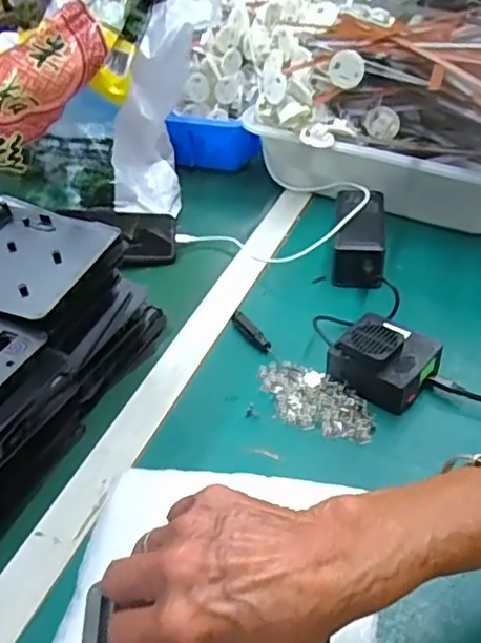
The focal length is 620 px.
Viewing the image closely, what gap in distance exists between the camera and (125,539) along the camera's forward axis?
429 mm

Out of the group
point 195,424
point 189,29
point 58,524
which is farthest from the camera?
point 189,29

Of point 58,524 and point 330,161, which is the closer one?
point 58,524

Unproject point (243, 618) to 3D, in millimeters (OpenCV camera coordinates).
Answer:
(1, 124, 258)

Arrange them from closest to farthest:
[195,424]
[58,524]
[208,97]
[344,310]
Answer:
[58,524]
[195,424]
[344,310]
[208,97]

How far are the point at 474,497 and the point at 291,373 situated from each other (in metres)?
0.263

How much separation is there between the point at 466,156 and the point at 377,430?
1.136 feet

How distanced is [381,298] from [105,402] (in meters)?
0.292

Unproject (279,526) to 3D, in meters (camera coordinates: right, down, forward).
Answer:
(0.018, 0.094, 0.285)

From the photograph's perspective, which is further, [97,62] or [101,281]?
[97,62]

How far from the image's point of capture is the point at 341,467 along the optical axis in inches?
18.71

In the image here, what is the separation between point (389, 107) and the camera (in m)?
0.717

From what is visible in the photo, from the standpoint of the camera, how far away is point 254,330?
1.948 feet

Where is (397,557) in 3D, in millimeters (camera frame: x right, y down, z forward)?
(70, 104, 274)

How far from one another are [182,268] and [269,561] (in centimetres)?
49.5

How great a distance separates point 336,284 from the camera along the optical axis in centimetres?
65.4

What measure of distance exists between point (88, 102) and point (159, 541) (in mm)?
587

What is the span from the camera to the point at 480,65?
2.078ft

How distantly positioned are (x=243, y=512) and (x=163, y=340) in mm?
340

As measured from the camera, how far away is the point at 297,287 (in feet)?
2.172

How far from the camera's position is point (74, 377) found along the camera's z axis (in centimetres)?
50.4

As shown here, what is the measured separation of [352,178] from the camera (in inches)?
29.26
